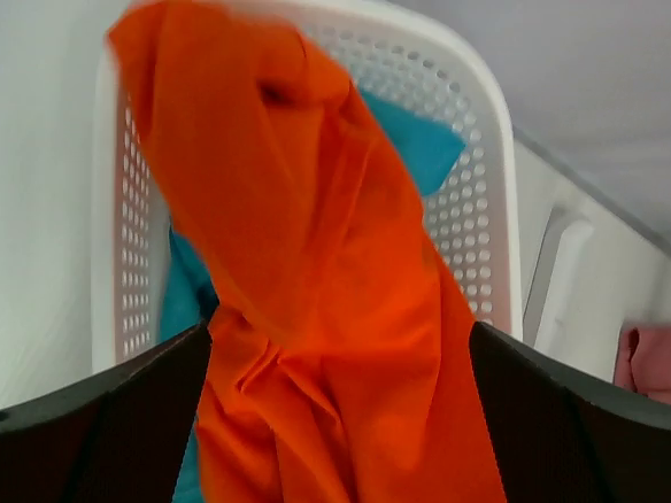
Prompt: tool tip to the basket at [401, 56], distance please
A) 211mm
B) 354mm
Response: A

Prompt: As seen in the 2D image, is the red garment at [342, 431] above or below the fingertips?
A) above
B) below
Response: B

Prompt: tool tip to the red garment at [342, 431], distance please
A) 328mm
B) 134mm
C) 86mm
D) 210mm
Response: B

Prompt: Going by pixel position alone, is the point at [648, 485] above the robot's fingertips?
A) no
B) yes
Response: A

